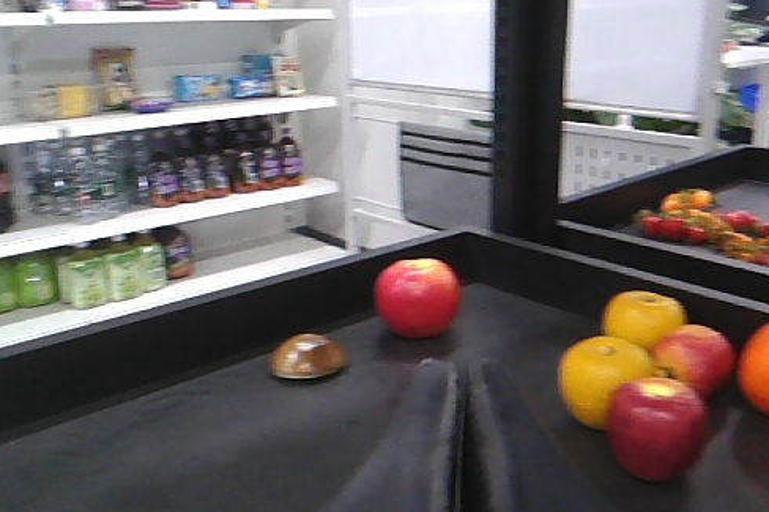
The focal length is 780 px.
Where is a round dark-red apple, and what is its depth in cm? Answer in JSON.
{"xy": [418, 292], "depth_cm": 85.3}
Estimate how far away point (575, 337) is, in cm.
89.1
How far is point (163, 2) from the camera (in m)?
2.414
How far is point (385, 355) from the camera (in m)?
0.844
